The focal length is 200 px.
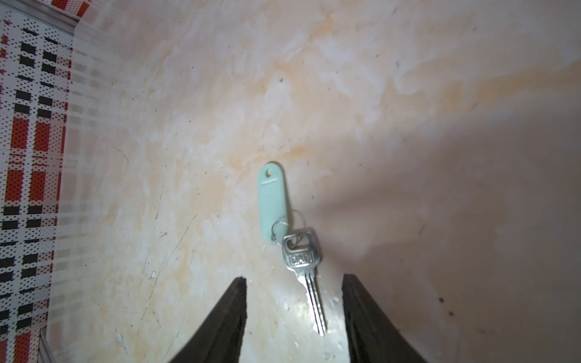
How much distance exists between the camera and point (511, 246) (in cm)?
7.5

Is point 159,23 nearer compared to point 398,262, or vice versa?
point 398,262

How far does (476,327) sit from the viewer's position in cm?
7.8

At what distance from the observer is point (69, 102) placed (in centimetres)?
49.1

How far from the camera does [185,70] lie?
20.7 centimetres

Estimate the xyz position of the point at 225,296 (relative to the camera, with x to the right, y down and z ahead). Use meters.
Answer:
(-0.027, 0.043, 0.079)

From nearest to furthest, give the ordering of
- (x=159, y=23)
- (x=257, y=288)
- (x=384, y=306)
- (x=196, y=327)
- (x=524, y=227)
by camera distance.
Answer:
1. (x=524, y=227)
2. (x=384, y=306)
3. (x=257, y=288)
4. (x=196, y=327)
5. (x=159, y=23)

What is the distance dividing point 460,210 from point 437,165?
19 millimetres

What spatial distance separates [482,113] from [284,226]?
0.107 m

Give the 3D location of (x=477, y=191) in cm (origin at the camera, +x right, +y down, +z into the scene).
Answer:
(7.3, 0.5, 8.0)

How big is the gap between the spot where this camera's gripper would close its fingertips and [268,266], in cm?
4.3

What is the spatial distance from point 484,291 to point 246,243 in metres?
0.127

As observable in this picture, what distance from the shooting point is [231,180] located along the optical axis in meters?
0.159

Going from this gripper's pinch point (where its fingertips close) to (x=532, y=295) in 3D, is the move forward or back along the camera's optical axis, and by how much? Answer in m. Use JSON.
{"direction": "back", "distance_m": 0.023}

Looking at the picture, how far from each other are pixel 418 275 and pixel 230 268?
12.3 centimetres

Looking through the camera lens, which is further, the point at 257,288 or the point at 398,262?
the point at 257,288

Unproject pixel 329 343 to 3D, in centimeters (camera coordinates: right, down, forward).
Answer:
(1.9, 8.3, 10.9)

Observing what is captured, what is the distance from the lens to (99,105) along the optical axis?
361 millimetres

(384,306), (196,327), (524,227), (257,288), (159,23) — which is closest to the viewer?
(524,227)

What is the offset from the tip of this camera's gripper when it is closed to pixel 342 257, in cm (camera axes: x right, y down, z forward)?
(2.7, -1.1, 1.4)

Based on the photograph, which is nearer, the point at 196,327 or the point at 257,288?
the point at 257,288

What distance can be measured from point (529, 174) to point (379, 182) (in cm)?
5.0

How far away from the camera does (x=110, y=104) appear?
328 mm

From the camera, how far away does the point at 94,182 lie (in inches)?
13.71

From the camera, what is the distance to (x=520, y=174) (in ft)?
0.244

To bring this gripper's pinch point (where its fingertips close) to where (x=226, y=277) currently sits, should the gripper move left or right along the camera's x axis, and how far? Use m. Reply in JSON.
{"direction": "left", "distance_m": 0.050}

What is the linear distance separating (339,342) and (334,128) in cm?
10.7
